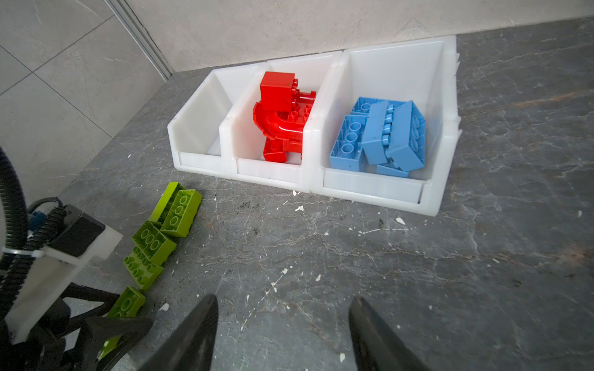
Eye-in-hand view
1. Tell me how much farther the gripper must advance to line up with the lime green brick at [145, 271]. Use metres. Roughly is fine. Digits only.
0.14
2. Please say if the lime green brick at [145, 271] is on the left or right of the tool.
left
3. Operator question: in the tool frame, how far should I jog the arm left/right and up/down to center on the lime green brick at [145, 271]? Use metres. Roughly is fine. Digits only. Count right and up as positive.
(-0.18, -0.14)
